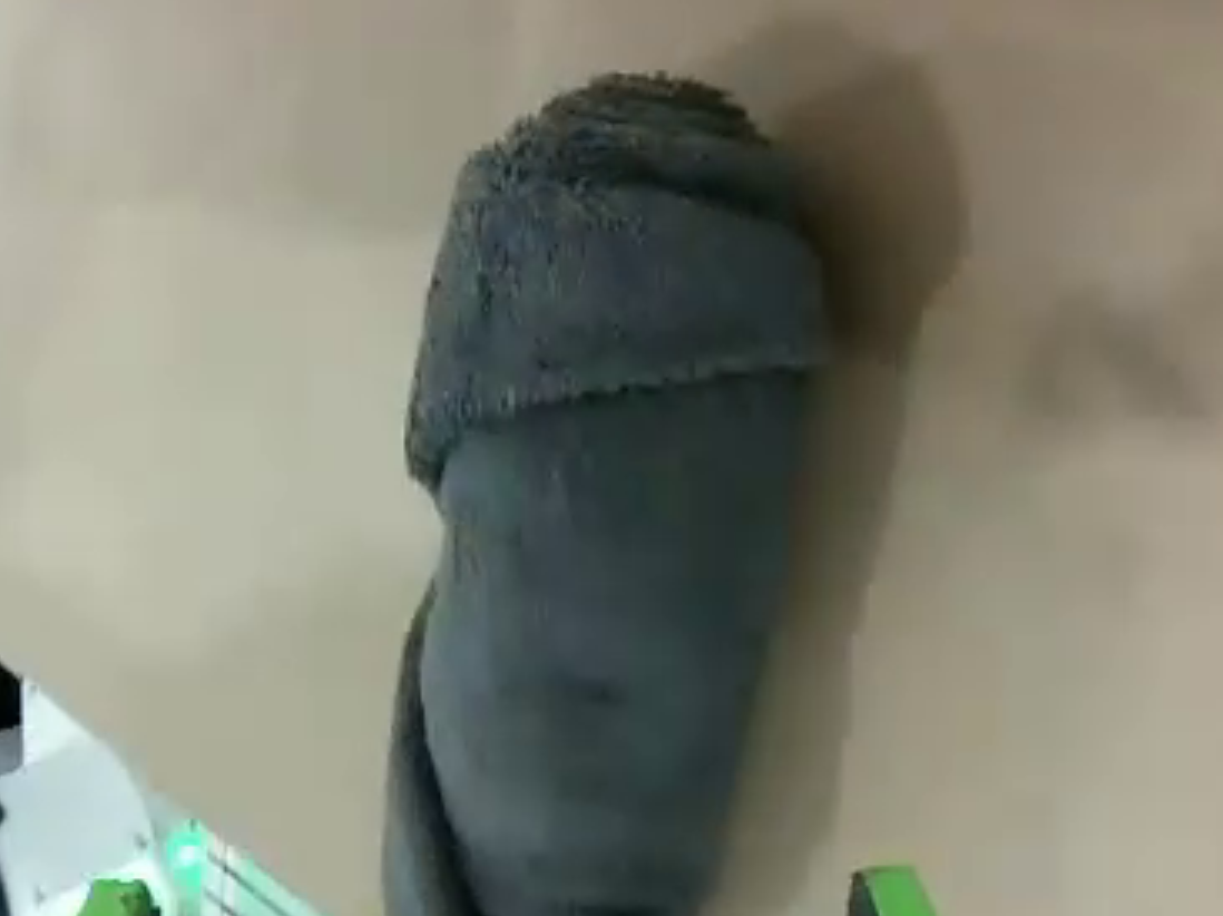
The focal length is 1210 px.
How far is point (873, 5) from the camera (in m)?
0.226
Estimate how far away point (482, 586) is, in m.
0.228
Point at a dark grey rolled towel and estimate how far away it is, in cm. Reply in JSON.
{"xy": [596, 563], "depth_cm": 21.4}
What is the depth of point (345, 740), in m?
0.383
